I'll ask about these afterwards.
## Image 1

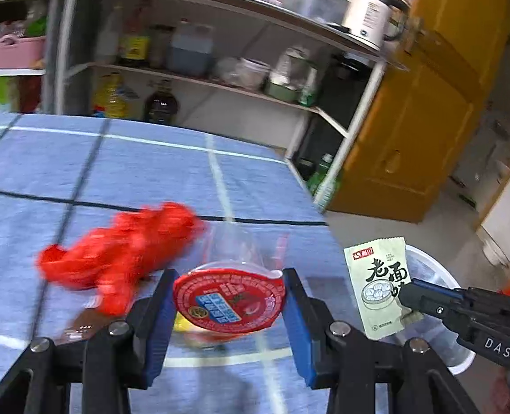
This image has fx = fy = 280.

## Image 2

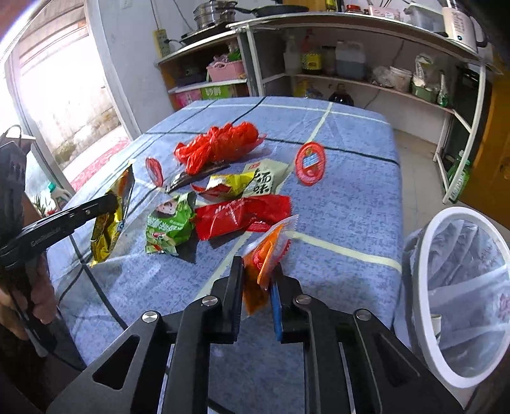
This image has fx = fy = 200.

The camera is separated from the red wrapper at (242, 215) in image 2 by 16.9 cm.
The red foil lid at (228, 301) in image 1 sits 10.7 cm from the camera.
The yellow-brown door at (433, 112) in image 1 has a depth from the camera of 104.0 cm.
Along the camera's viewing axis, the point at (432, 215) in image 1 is 177.2 cm out.
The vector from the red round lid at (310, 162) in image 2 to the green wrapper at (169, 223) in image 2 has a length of 15.5 cm.
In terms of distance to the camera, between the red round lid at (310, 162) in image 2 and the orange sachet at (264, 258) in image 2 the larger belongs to the red round lid.
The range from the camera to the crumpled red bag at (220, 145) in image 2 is 23.5 cm.
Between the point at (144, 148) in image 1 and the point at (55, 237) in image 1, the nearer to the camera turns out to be the point at (55, 237) in image 1.
